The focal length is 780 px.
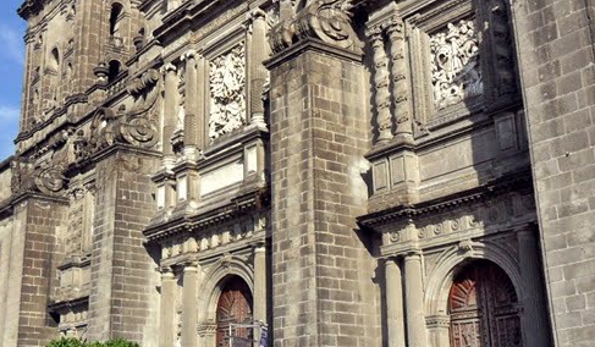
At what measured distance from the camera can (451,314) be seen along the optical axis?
19.1 meters

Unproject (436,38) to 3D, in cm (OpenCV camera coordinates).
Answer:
(363, -352, 2084)

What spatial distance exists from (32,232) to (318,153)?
1894 cm

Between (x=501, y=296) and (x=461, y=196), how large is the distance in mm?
2509

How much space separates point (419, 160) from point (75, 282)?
18.8 metres

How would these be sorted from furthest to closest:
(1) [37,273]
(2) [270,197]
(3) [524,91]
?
(1) [37,273]
(2) [270,197]
(3) [524,91]

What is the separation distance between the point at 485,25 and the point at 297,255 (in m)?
7.32

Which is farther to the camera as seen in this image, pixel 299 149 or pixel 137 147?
pixel 137 147

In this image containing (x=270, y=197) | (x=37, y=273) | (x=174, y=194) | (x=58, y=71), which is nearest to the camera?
(x=270, y=197)

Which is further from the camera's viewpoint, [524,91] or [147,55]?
[147,55]

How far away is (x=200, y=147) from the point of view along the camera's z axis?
1085 inches

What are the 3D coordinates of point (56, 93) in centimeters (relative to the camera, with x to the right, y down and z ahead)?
(-1309, -435, 4189)

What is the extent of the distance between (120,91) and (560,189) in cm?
2324

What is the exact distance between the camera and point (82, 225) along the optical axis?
34.2 metres

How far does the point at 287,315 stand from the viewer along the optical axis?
19725 mm

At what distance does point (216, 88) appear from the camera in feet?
90.9

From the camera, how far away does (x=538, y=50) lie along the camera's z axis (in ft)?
53.0

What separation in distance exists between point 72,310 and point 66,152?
898 centimetres

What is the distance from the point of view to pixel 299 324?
760 inches

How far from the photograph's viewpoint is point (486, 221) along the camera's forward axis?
60.3ft

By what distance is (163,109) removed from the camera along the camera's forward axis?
30.0m

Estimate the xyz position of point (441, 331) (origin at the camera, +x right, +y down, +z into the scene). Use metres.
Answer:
(3.49, 3.84, 18.87)

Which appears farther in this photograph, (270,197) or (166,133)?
(166,133)
